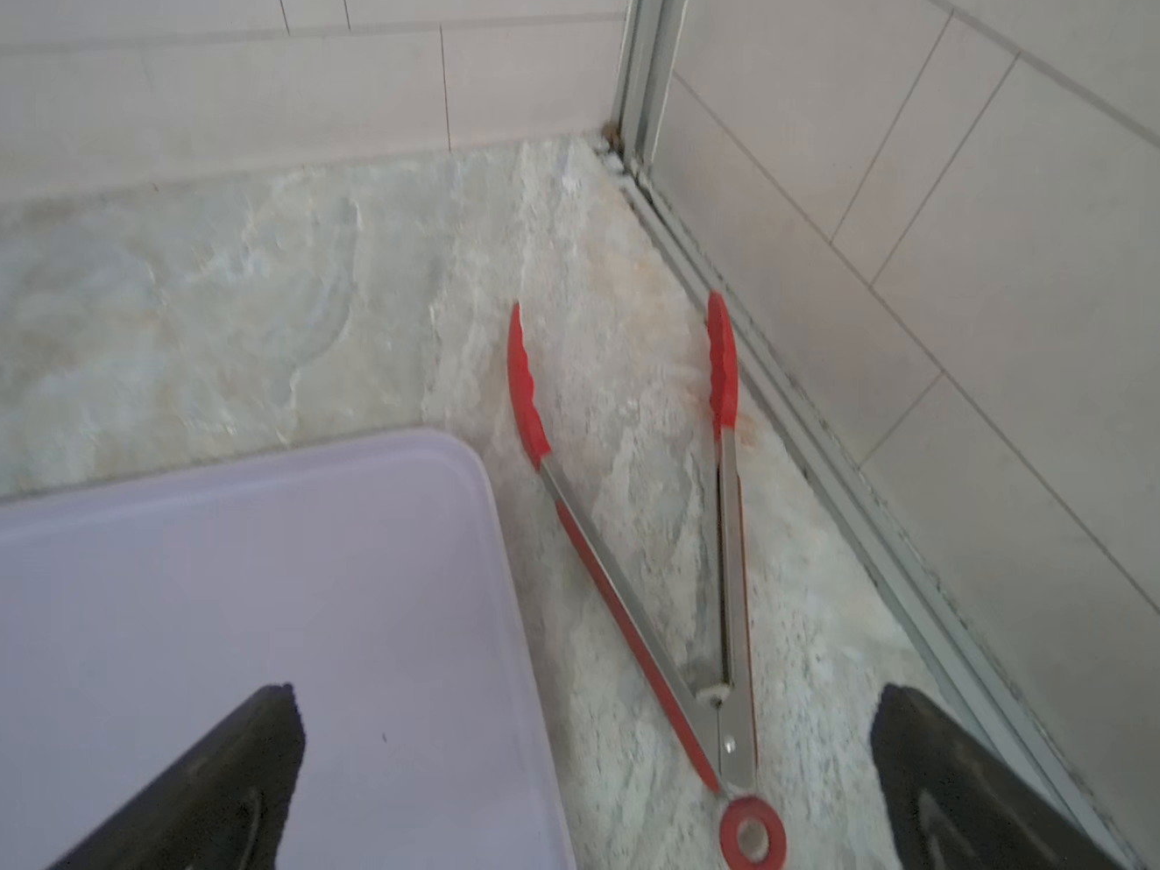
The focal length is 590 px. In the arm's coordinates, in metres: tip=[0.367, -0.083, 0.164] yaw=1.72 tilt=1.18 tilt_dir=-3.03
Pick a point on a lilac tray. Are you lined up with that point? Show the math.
Lilac tray: at (136, 639)
Going straight down, the gripper lands at: (537, 837)
Offset right in the picture ≈ -0.157 m
Offset up in the picture ≈ 0.058 m
Picture right, in the arm's axes = (cos(yaw), sin(yaw)) = (cos(1.72), sin(1.72)) = (-0.149, 0.989)
Picture up, in the arm's axes = (-sin(yaw), cos(yaw)) = (-0.989, -0.149)
Move = offset right · picture right + offset up · picture up = -0.157 · (-0.149, 0.989) + 0.058 · (-0.989, -0.149) = (-0.034, -0.164) m
Target = tip + move = (0.367, -0.083) + (-0.034, -0.164) = (0.333, -0.247) m
Length of the move = √((-0.034)² + (-0.164)²) = 0.167 m
Lined up (within 0.02 m)? 0.167 ≥ 0.02, so no
